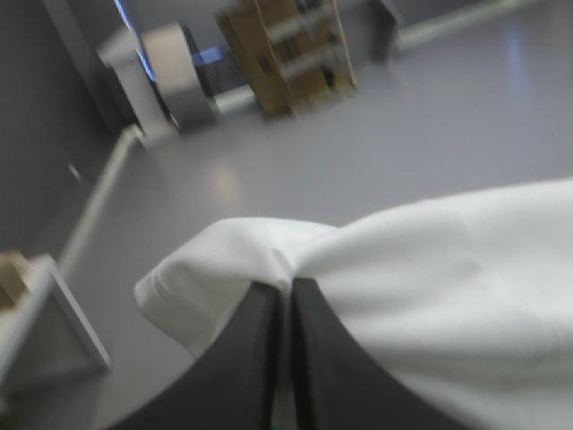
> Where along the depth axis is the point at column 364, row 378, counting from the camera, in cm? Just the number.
7.2
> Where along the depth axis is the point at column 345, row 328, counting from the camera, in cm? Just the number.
9.0
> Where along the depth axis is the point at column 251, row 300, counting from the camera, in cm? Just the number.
10.1
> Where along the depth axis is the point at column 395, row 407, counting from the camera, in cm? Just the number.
6.3
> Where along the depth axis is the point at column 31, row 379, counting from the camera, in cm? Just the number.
191.9
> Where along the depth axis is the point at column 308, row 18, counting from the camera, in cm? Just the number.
329.2
